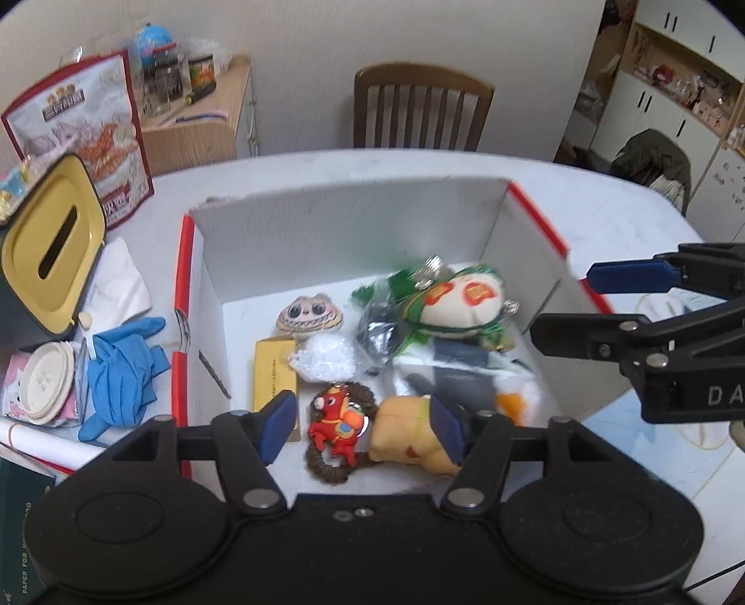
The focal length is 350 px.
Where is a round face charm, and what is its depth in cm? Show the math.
Pixel: (309, 314)
Endpoints: (275, 322), (338, 308)
Apparent size = √((338 - 275)² + (322 - 308)²) = 65 px
True size ≈ 5.0 cm
Depth = focal length × true size / apparent size = 350 × 5.0 / 65 = 26.9 cm
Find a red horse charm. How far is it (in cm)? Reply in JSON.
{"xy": [337, 426], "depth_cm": 22.3}
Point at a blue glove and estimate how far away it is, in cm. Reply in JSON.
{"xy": [121, 372], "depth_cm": 22.2}
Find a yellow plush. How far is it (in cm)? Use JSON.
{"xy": [405, 441], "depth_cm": 19.4}
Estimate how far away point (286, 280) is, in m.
0.306
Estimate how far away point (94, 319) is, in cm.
27.8
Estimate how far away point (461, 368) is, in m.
0.223
